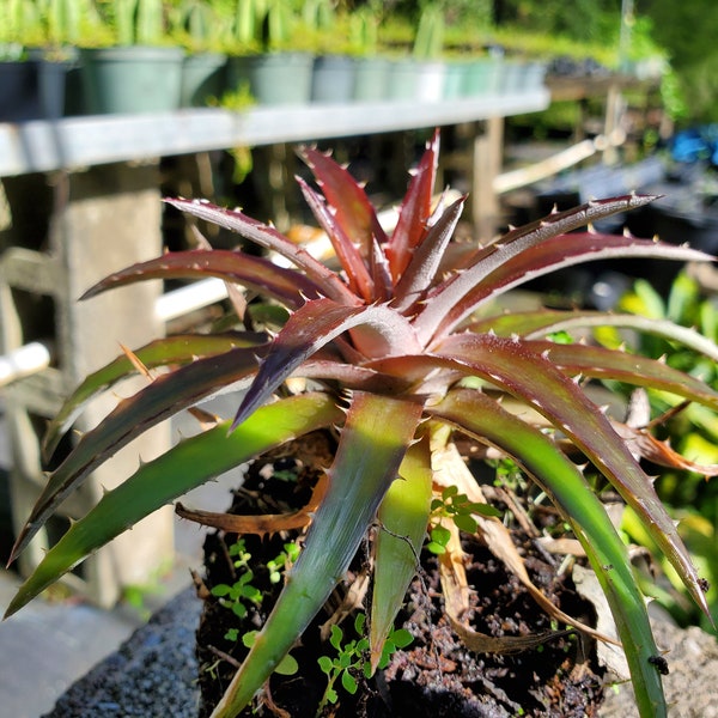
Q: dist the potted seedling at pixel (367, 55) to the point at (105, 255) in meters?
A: The distance is about 0.98 m.
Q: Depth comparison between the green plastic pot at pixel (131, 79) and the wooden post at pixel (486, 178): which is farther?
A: That would be the wooden post.
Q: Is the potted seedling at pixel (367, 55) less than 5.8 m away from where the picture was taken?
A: Yes.
